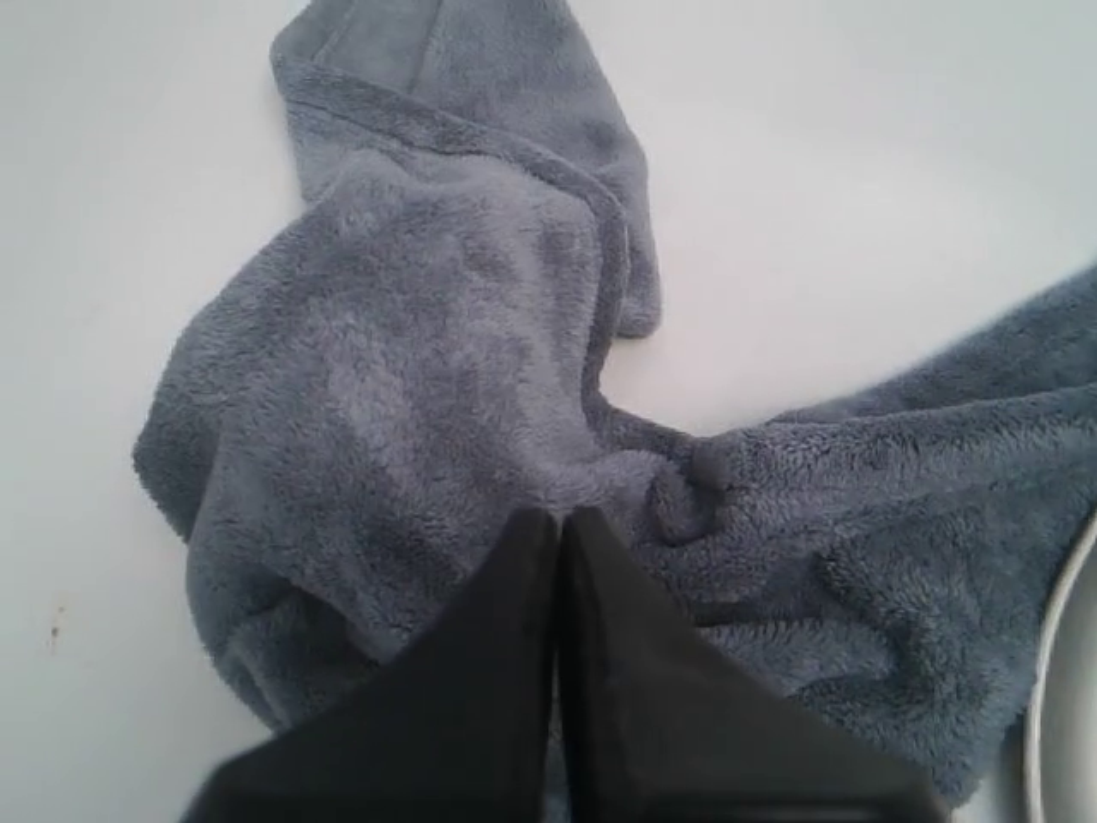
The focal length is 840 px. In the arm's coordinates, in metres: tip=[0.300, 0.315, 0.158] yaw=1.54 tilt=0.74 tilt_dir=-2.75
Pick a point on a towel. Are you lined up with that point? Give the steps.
Towel: at (383, 390)
Going straight down, the gripper lands at: (724, 637)
Gap right in the picture ≈ -0.078 m
Gap up in the picture ≈ 0.063 m
Picture right, in the arm's axes = (cos(yaw), sin(yaw)) = (cos(1.54), sin(1.54)) = (0.031, 1.000)
Picture up, in the arm's axes = (-sin(yaw), cos(yaw)) = (-1.000, 0.031)
Move = gap right · picture right + gap up · picture up = -0.078 · (0.031, 1.000) + 0.063 · (-1.000, 0.031) = (-0.065, -0.076) m
Goal = tip + move = (0.300, 0.315) + (-0.065, -0.076) = (0.235, 0.239) m
Distance to move = √((-0.065)² + (-0.076)²) = 0.100 m
Lined up (within 0.02 m)? 0.100 ≥ 0.02, so no
